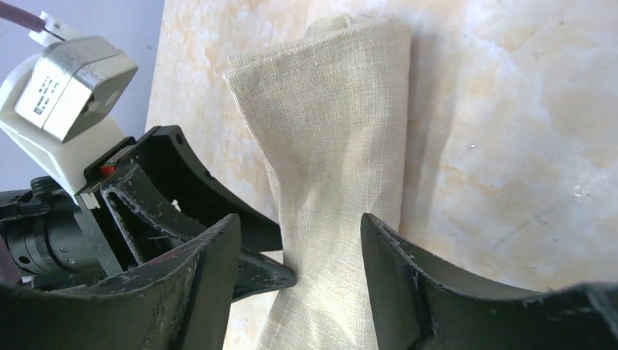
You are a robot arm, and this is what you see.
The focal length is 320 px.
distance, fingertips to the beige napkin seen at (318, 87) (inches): 2.6
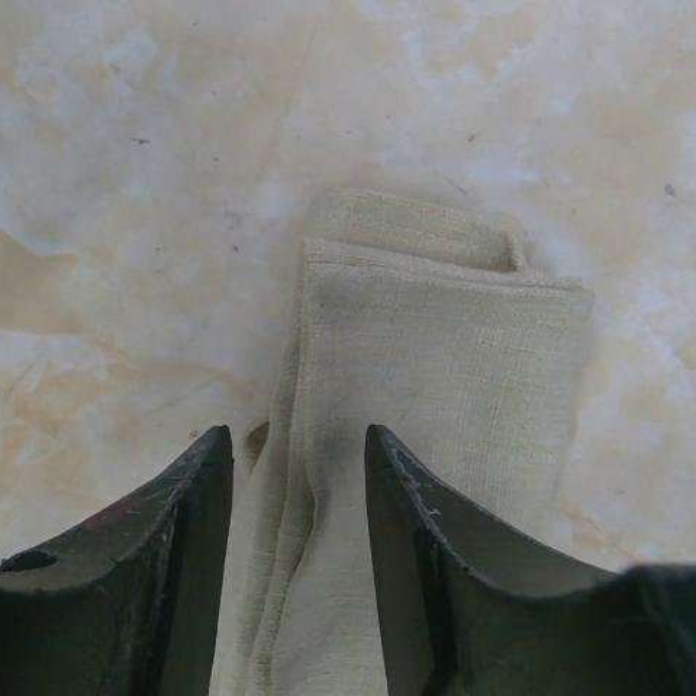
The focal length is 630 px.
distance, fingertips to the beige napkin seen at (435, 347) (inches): 1.7
